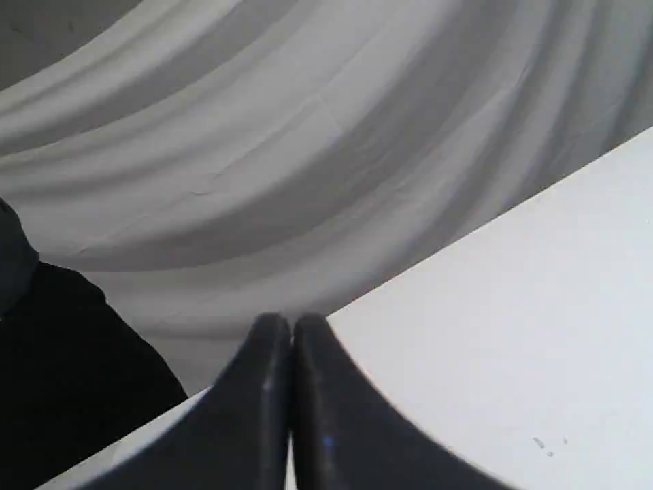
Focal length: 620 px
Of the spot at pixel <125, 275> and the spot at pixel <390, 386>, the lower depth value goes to the spot at pixel <390, 386>.
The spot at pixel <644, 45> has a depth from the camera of 1.2 m.
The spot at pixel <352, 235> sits 1.3 m from the camera.
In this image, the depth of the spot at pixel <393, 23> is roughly 1.1 m.
